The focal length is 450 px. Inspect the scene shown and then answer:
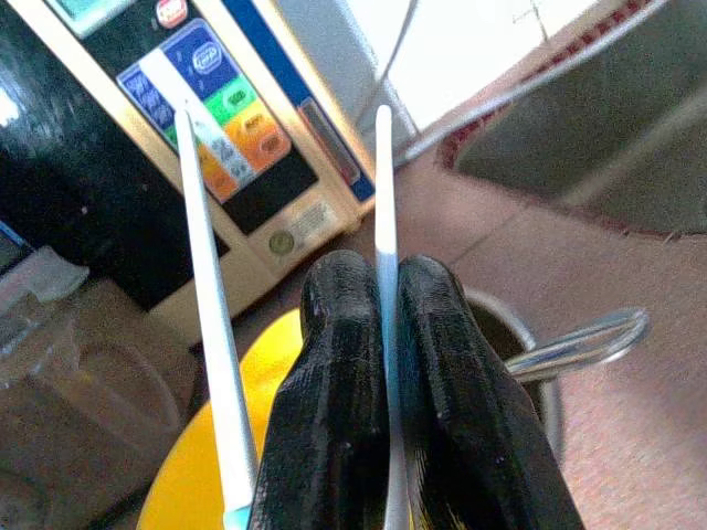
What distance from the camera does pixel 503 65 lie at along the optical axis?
1.697ft

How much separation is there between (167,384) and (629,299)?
0.850 ft

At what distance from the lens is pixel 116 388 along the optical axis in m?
0.25

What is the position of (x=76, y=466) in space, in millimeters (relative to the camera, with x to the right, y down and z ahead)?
(-153, 110, 243)

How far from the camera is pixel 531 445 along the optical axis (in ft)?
0.18

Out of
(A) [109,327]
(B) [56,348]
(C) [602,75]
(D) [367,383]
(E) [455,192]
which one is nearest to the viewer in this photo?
(D) [367,383]

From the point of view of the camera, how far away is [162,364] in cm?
28.8

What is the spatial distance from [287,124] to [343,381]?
0.935 feet

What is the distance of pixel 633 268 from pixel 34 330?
0.964 feet

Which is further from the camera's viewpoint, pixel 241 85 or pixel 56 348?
pixel 241 85

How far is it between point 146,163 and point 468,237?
0.22 meters

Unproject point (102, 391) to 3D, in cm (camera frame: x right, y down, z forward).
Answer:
(-13.8, 6.8, 24.0)

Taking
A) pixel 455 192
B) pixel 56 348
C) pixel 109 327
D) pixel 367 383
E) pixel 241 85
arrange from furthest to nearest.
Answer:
pixel 455 192, pixel 241 85, pixel 109 327, pixel 56 348, pixel 367 383

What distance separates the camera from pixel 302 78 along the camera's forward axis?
31.2 centimetres

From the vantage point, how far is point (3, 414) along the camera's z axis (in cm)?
22.1

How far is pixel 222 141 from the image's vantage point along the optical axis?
0.31 metres

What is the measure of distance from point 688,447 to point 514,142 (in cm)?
37.1

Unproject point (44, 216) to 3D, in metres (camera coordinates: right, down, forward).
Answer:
(-0.206, -0.033, 0.293)

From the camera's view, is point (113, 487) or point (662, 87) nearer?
point (113, 487)

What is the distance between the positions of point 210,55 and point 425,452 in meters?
0.30

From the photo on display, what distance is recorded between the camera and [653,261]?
7.55 inches

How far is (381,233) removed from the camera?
0.11 meters

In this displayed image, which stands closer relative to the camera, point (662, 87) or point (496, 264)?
point (496, 264)
